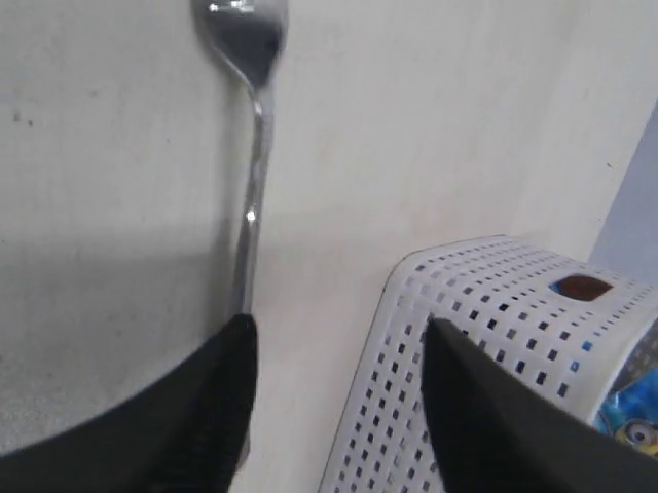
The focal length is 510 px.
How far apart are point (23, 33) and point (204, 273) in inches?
2.87

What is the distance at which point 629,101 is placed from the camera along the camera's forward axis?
1.311 feet

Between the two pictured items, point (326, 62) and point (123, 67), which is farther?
point (326, 62)

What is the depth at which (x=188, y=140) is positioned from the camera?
122 millimetres

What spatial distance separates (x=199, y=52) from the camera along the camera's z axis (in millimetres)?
115

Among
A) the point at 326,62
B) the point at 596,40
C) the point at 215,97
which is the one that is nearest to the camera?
the point at 215,97

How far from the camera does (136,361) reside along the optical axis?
0.447 feet

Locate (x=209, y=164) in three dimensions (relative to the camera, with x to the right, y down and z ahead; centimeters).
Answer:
(-3.0, -1.6, 12.9)

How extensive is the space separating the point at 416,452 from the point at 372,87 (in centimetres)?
14.8

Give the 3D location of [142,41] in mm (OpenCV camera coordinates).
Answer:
(-38, -38, 105)

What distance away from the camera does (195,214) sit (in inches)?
5.18

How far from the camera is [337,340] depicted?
21.0 cm

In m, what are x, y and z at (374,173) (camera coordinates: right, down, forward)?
(0.017, -0.020, 0.184)

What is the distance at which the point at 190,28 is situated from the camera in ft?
0.36

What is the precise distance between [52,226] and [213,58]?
51 mm

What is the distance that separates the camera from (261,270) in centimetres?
15.9

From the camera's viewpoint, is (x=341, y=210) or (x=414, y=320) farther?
(x=414, y=320)

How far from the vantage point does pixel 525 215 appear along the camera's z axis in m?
0.32

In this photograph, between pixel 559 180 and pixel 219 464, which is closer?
pixel 219 464

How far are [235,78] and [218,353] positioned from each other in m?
0.07

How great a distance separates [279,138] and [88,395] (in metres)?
0.08

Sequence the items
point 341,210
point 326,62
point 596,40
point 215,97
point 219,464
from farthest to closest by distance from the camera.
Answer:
point 596,40 > point 341,210 > point 326,62 > point 215,97 > point 219,464

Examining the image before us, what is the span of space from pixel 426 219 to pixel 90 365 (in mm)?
148
